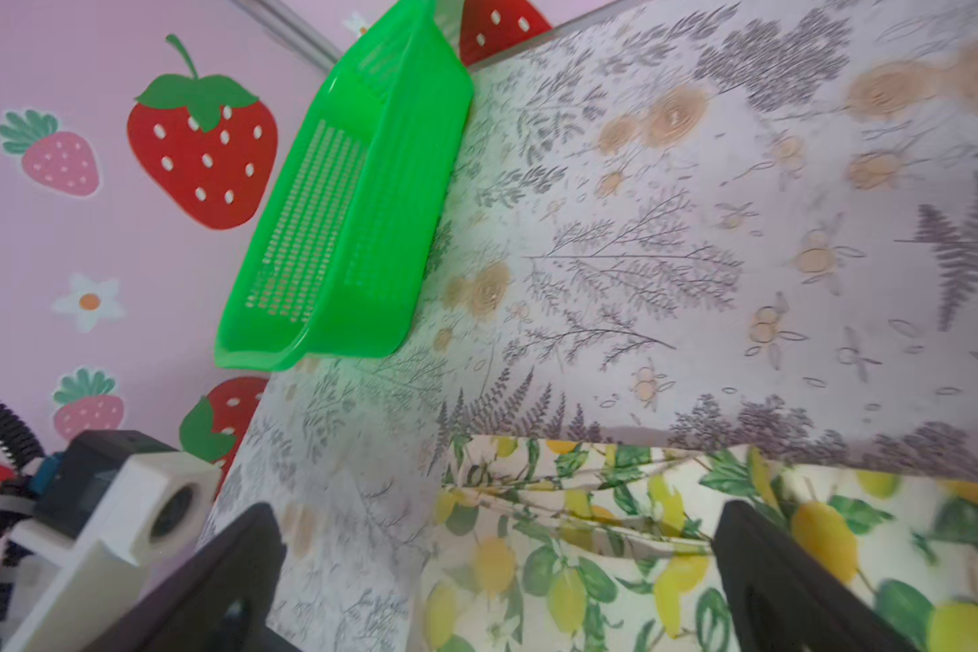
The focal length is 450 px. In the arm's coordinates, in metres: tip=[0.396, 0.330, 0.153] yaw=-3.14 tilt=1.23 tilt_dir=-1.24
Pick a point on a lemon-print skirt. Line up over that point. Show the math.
Lemon-print skirt: pixel (571, 581)
Where the gripper would land: (737, 583)
Error right in the picture ≈ -0.064 m
Error up in the picture ≈ 0.003 m
Picture right, in the arm's axes = (cos(yaw), sin(yaw)) = (cos(-3.14), sin(-3.14)) = (-1.000, -0.002)
Picture up, in the arm's axes = (-sin(yaw), cos(yaw)) = (0.002, -1.000)
Move = error right × picture right + error up × picture up = -0.064 × (-1.000, -0.002) + 0.003 × (0.002, -1.000) = (0.064, -0.003) m
Target = tip + move = (0.396, 0.330) + (0.064, -0.003) = (0.460, 0.327) m
Length of the move = √(0.064² + (-0.003)²) = 0.064 m
Lined up before the move (within 0.02 m)? 0.064 ≥ 0.02, so no
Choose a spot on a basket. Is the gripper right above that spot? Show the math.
Basket: pixel (329, 278)
Where the gripper would land: (737, 583)
Error right in the picture ≈ -0.197 m
Error up in the picture ≈ 0.176 m
Picture right, in the arm's axes = (cos(yaw), sin(yaw)) = (cos(-3.14), sin(-3.14)) = (-1.000, -0.002)
Picture up, in the arm's axes = (-sin(yaw), cos(yaw)) = (0.002, -1.000)
Move = error right × picture right + error up × picture up = -0.197 × (-1.000, -0.002) + 0.176 × (0.002, -1.000) = (0.197, -0.176) m
Target = tip + move = (0.396, 0.330) + (0.197, -0.176) = (0.593, 0.154) m
Length of the move = √(0.197² + (-0.176)²) = 0.264 m
Lined up (within 0.02 m)? 0.264 ≥ 0.02, so no
